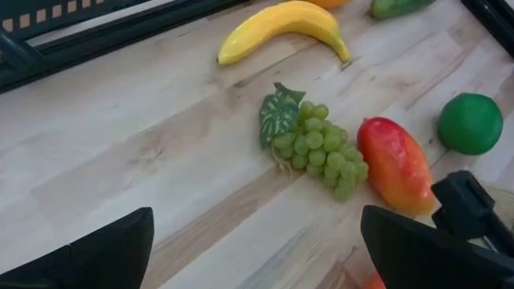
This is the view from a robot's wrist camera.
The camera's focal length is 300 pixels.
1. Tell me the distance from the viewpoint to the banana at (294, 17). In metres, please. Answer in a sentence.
The photo places the banana at (294, 17) at a depth of 0.372 meters.
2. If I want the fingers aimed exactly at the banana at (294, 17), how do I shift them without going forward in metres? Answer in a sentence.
The sideways and vertical offset from the gripper's axis to the banana at (294, 17) is 0.069 meters right and 0.108 meters up.
